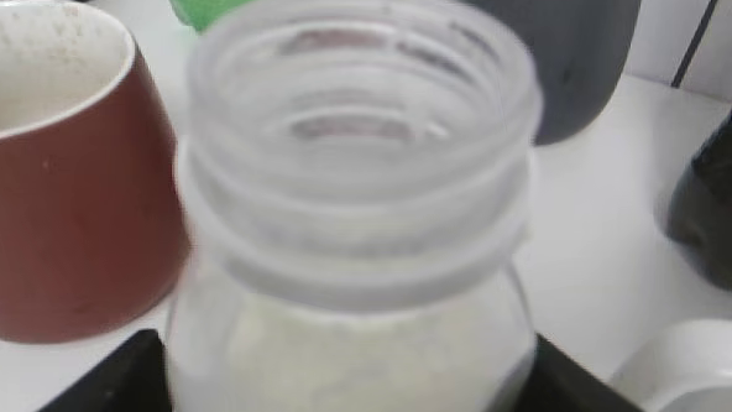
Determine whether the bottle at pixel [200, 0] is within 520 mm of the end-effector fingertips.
yep

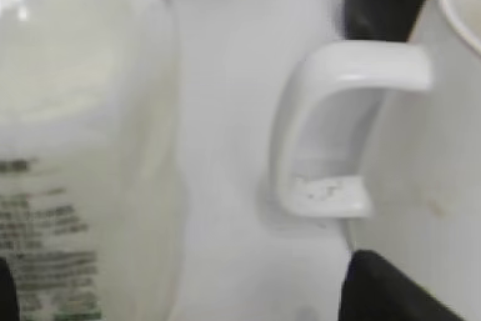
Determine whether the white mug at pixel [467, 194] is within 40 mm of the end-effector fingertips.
nope

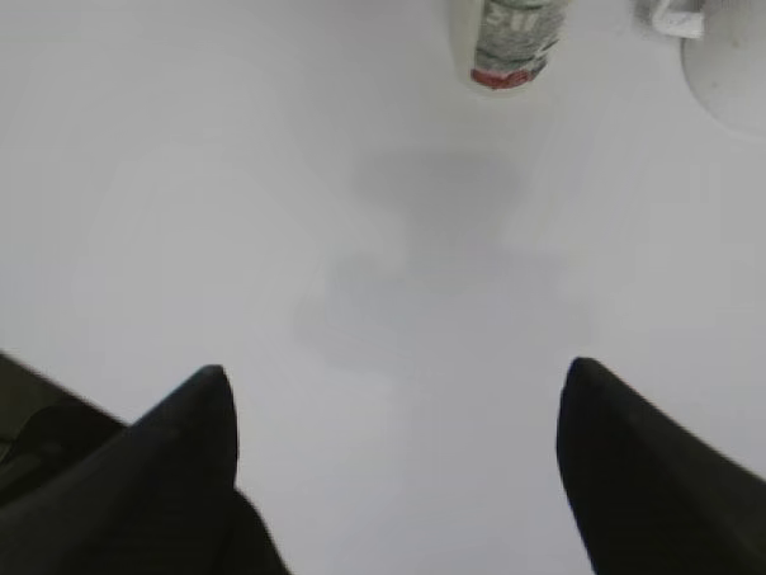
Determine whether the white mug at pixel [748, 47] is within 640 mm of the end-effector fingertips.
yep

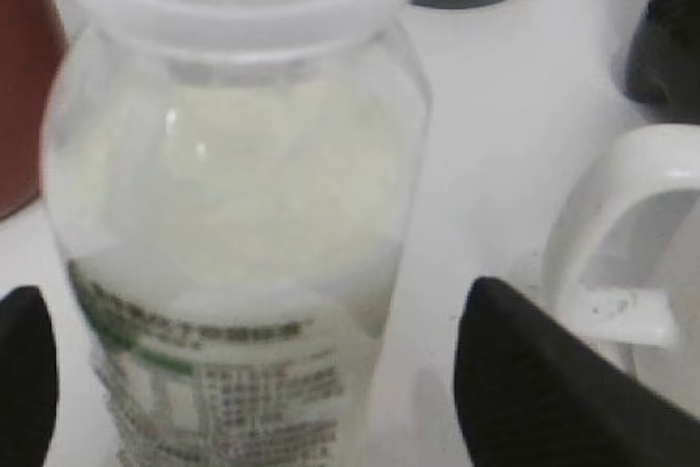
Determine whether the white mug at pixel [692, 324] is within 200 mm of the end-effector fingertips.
yep

